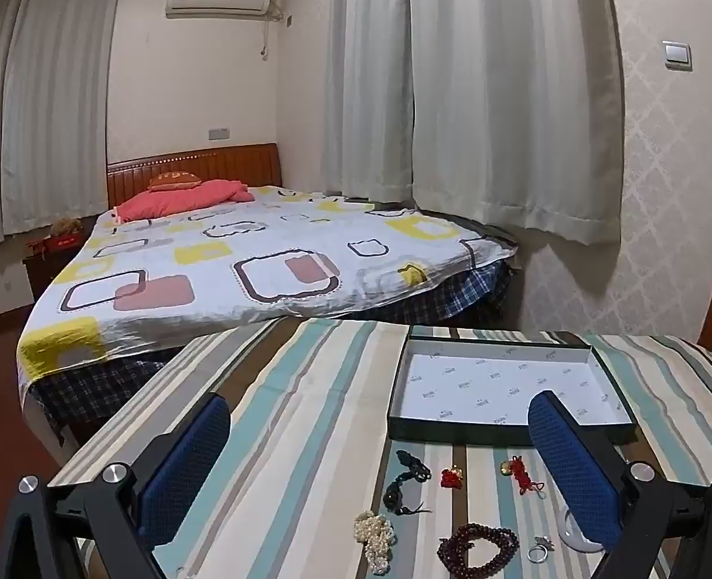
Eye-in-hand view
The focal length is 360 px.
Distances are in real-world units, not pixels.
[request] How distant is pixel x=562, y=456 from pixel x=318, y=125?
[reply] 247 cm
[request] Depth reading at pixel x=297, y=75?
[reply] 232 cm
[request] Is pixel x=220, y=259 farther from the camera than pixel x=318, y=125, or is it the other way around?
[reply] pixel x=318, y=125
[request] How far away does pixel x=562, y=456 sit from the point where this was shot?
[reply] 8 cm
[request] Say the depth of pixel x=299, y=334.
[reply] 68 cm
